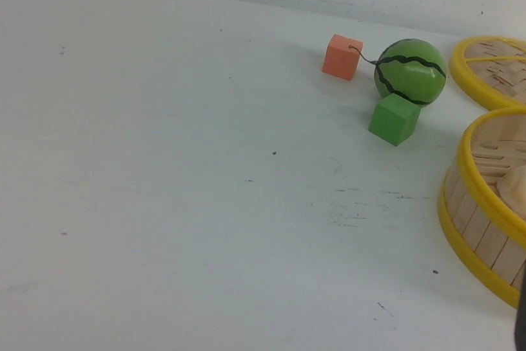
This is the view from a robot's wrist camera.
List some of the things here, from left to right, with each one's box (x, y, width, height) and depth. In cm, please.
1. orange cube: [322, 34, 41, 47], 66.2 cm
2. green cube: [369, 94, 52, 52], 57.4 cm
3. green toy watermelon: [375, 39, 72, 67], 59.8 cm

